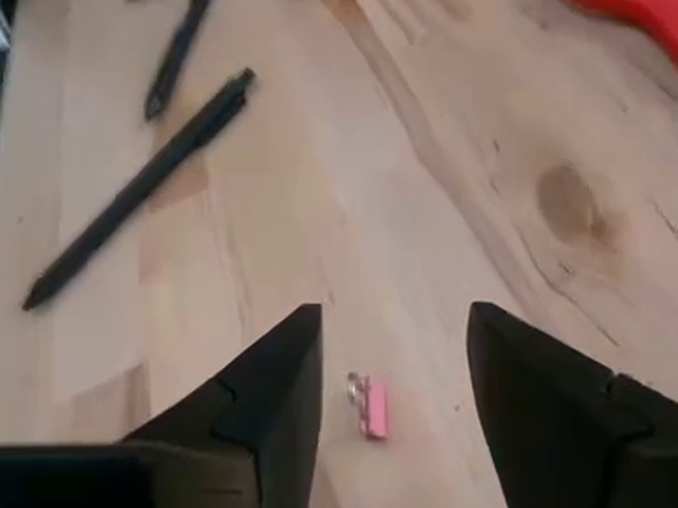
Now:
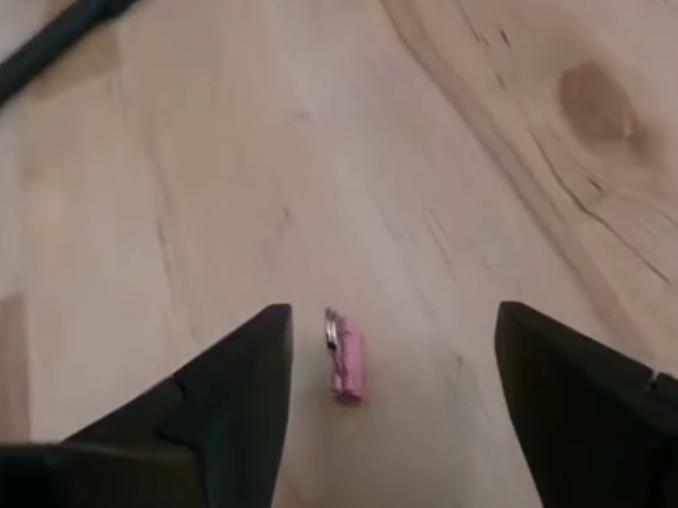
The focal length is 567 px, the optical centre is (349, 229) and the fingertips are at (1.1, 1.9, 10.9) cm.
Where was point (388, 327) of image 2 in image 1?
[402, 383]
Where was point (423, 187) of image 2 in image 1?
[431, 273]
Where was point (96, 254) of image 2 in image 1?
[195, 331]
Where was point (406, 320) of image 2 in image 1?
[416, 377]
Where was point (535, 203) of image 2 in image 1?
[517, 284]
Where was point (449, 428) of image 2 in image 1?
[448, 460]
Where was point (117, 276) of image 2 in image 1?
[210, 348]
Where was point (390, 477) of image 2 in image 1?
[404, 498]
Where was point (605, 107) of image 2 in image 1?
[574, 203]
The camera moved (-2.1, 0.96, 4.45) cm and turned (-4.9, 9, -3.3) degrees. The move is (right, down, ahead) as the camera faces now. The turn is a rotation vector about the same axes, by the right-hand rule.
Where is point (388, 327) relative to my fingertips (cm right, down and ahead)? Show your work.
Match in image 1: (402, 383)
Lens distortion: small
Corrected for the turn = (402, 383) rotated by (4.9, -9, 3.3) degrees = (305, 332)
Shift in x = 305 - 388 = -83 px
Pixels from centre = 305 - 349 = -44 px
Depth = (focal length * move right - pixels from centre * move ahead) / shift = (567 * (-2.1) - (-44) * 4.45) / (-83) = (-1190.7 - (-195.8)) / (-83) = -994.9 / (-83) = 12.0 cm
Right of the camera = (x - centre x) * depth / focal length = (388 - 349) * 12.0 / 567 = 0.8 cm
Down from the camera = (y - centre y) * depth / focal length = (327 - 229) * 12.0 / 567 = 2.1 cm
From the fingertips = (right, down, depth) - fingertips = (0.8, 2.1, 12.0) - (1.1, 1.9, 10.9) = (-0.3, 0.2, 1.1) cm
Would closing now pinch that exact spot? maybe
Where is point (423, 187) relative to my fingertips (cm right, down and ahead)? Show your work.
Match in image 1: (431, 273)
Lens distortion: small
Corrected for the turn = (431, 273) rotated by (4.9, -9, 3.3) degrees = (340, 226)
Shift in x = 340 - 423 = -83 px
Pixels from centre = 340 - 349 = -9 px
Depth = (focal length * move right - pixels from centre * move ahead) / shift = (567 * (-2.1) - (-9) * 4.45) / (-83) = (-1190.7 - (-40.05)) / (-83) = -1150.65 / (-83) = 13.9 cm
Right of the camera = (x - centre x) * depth / focal length = (423 - 349) * 13.9 / 567 = 1.8 cm
Down from the camera = (y - centre y) * depth / focal length = (187 - 229) * 13.9 / 567 = -1.0 cm
From the fingertips = (right, down, depth) - fingertips = (1.8, -1.0, 13.9) - (1.1, 1.9, 10.9) = (0.7, -2.9, 3.0) cm
Would closing now pinch that exact spot? no
